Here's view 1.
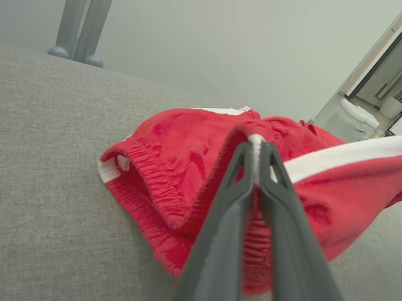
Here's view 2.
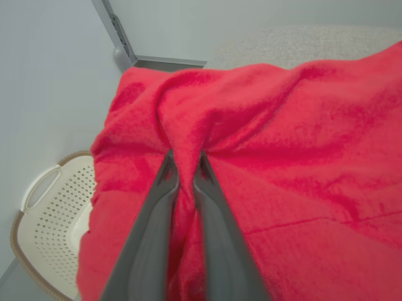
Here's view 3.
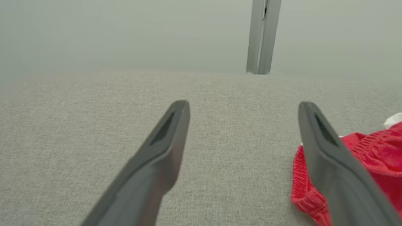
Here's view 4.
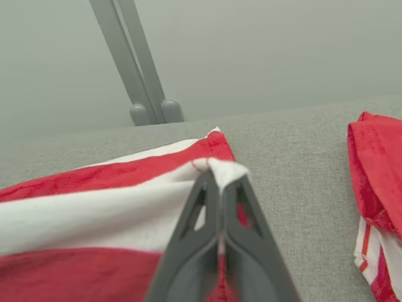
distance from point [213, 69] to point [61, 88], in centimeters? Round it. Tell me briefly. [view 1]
roughly 56 cm
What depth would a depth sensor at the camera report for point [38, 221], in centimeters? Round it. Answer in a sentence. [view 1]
The camera is 17 cm from point [38, 221].
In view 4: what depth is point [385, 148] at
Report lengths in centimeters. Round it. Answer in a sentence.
It's about 29 cm away.
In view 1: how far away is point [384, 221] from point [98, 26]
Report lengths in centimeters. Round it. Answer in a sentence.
My estimate is 72 cm.
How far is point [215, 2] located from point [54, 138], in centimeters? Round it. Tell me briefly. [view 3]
Looks like 56 cm.
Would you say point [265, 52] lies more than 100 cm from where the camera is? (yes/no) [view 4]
no
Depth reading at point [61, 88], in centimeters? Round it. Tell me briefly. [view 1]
28 cm.
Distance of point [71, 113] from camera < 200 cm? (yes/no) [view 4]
yes
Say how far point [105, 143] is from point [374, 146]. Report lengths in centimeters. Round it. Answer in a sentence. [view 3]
My estimate is 27 cm.
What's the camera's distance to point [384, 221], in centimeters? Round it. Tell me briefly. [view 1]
40 cm from the camera.
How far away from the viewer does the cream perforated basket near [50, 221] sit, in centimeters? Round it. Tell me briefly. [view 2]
48 cm or so.
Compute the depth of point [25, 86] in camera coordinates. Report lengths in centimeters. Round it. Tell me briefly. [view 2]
Roughly 35 cm.
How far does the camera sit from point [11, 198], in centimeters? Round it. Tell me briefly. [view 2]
41 cm, roughly.
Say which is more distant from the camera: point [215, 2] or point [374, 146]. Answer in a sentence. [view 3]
The farther one is point [215, 2].
